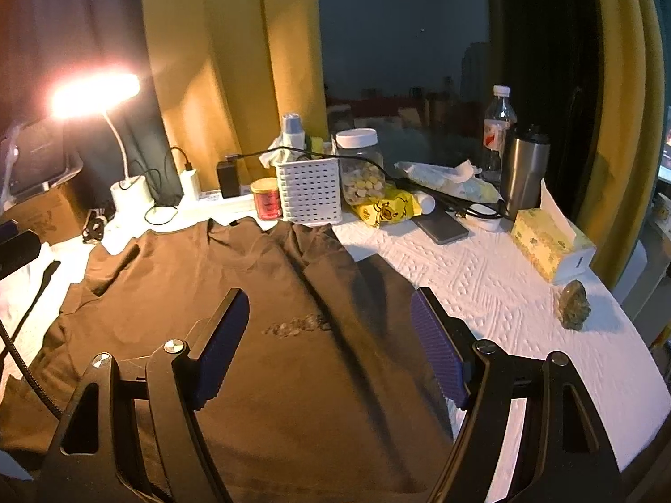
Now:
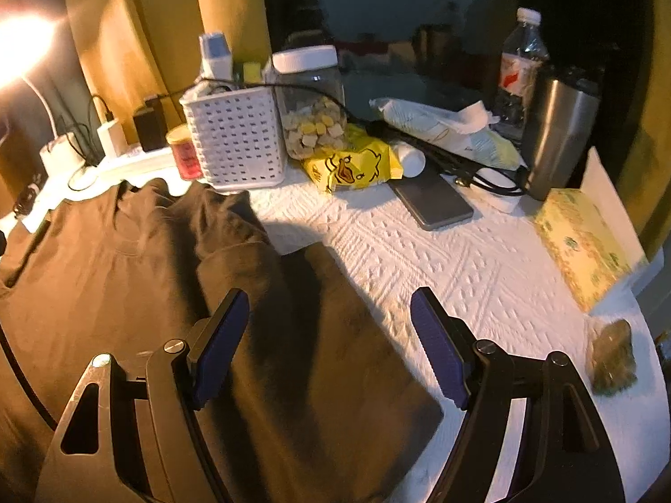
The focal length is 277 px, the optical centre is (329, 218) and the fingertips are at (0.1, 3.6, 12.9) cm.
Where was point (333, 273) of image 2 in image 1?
[388, 269]
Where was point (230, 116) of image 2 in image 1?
[311, 176]
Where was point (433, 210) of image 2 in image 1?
[443, 233]
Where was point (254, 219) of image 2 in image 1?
[338, 240]
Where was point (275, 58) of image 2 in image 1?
[339, 138]
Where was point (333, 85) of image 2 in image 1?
[376, 155]
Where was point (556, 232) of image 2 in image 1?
[524, 237]
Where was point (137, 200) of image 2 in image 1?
[236, 230]
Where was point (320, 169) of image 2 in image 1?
[370, 211]
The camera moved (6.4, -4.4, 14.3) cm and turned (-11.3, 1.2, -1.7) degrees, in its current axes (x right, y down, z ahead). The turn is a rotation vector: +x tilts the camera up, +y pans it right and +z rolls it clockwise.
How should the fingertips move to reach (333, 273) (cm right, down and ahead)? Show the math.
Match in image 1: (388, 269)
Lens distortion: small
Without the rotation = (388, 269) rotated by (11.3, -1.2, 1.7) degrees = (380, 215)
Parallax in y = 215 - 273 = -58 px
Pixels from centre = 215 - 218 = -3 px
Depth = (focal length · move down - pixels from centre · move ahead) / parallax = (277 · (-4.4) - (-3) · 14.3) / (-58) = (-1218.8 - (-42.9)) / (-58) = -1175.9 / (-58) = 20.3 cm
Right of the camera = (x - centre x) · depth / focal length = (333 - 329) · 20.3 / 277 = 0.3 cm
Down from the camera = (y - centre y) · depth / focal length = (273 - 218) · 20.3 / 277 = 4.0 cm
From the fingertips = (right, down, depth) - fingertips = (0.3, 4.0, 20.3) - (0.1, 3.6, 12.9) = (0.2, 0.4, 7.4) cm
Between the fingers? no
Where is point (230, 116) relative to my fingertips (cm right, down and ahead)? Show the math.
Match in image 1: (311, 176)
Lens distortion: too large to triangulate
Depth ≈ 24.6 cm
Right of the camera ≈ -9.7 cm
Down from the camera ≈ -10.0 cm
From the fingertips = (right, down, depth) - fingertips = (-9.7, -10.0, 24.6) - (0.1, 3.6, 12.9) = (-9.8, -13.6, 11.7) cm
Between the fingers? no
